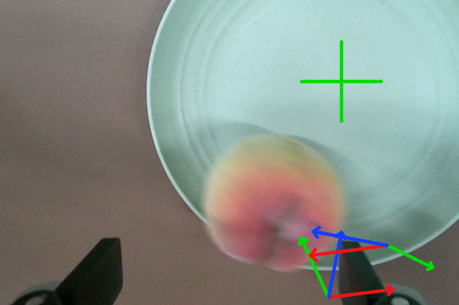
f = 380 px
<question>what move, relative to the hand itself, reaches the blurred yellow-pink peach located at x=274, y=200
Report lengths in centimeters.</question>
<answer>right: 2.0, then up: 0.2, then forward: 5.4</answer>
